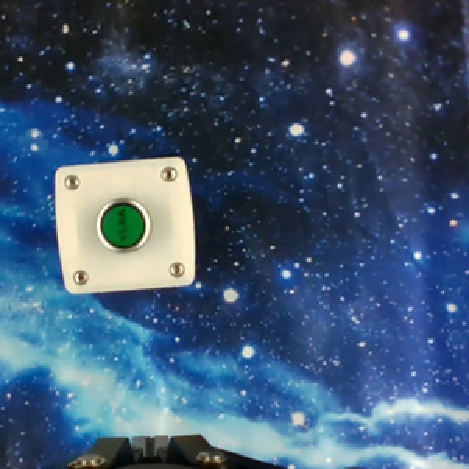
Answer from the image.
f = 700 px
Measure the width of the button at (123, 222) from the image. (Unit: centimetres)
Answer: I'd put it at 2.5 cm.
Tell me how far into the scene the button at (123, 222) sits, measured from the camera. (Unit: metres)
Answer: Roughly 0.364 m from the viewpoint.
